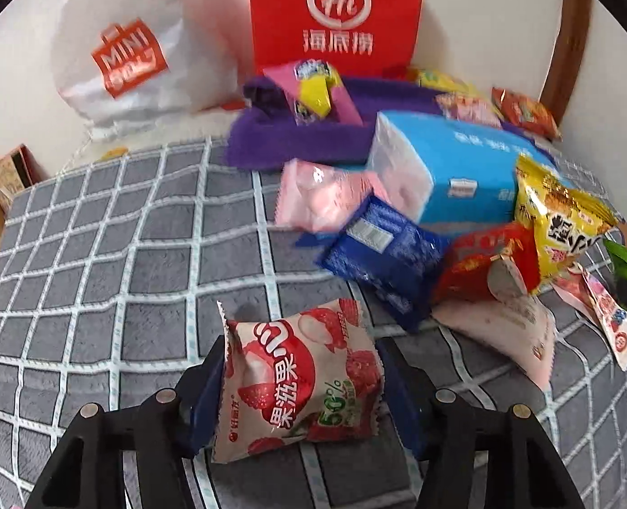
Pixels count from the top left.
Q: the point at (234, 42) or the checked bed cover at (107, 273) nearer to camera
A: The checked bed cover at (107, 273) sits closer.
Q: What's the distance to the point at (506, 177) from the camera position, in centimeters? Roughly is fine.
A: About 13 cm.
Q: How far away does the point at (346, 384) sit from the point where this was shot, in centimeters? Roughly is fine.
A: Somewhere near 9 cm.
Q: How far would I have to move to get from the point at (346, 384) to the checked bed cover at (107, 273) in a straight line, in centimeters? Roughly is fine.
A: 15 cm
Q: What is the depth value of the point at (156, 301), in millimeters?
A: I'd say 130 mm.
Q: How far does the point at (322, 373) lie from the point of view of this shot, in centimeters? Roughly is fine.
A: 9 cm from the camera.
